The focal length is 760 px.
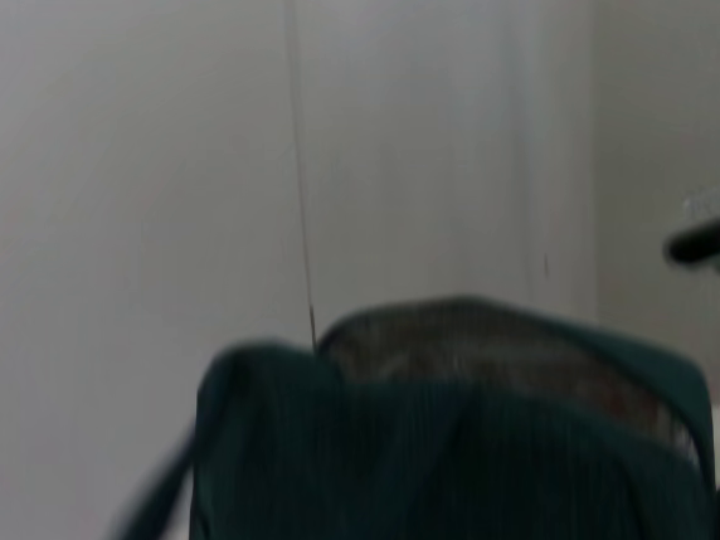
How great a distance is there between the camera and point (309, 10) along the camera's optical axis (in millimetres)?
726

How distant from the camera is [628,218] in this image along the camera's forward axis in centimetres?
165.8

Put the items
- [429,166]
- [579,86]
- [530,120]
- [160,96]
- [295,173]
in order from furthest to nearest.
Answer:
[579,86] > [530,120] > [429,166] > [295,173] > [160,96]

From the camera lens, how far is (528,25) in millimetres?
1273

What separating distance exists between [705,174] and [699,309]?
0.902 ft

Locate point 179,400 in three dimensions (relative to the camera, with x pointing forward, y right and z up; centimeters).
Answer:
(57.6, -13.6, -9.9)

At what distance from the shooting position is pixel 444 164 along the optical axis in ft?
3.23

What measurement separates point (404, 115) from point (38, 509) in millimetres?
588

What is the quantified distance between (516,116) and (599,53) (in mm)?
557

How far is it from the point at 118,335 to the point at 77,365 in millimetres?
38

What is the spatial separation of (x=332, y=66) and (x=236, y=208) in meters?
0.21

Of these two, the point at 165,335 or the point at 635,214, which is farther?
the point at 635,214

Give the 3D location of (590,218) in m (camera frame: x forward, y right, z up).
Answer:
(1.628, 0.485, 0.108)

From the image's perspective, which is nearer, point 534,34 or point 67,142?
point 67,142

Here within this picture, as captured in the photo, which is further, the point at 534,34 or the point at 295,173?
the point at 534,34

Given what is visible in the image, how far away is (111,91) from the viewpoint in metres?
0.52

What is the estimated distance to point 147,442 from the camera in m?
0.55

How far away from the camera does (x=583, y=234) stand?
1573 millimetres

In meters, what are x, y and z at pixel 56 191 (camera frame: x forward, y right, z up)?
(0.483, -0.191, 0.049)

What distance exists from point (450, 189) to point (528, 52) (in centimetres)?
40.1

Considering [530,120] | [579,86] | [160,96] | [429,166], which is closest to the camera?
[160,96]

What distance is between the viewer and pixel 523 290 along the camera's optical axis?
1.25 m

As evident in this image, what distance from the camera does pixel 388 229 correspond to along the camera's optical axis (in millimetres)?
856
